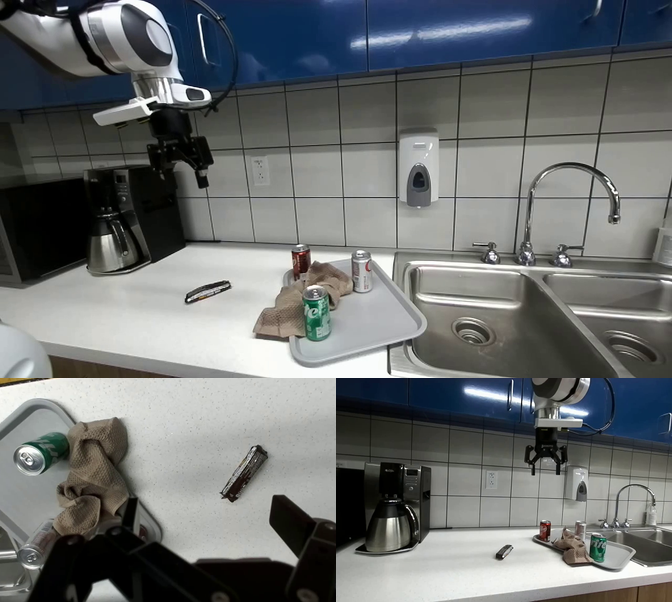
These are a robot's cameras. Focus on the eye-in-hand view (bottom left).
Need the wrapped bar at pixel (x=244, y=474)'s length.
12.2 centimeters
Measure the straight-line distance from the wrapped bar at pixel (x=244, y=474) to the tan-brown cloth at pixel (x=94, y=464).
28.9 centimeters
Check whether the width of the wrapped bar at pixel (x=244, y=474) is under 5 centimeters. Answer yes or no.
yes
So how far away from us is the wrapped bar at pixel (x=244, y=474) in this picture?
48.1 centimeters
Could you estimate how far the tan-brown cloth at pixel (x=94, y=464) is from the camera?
45.2 centimeters
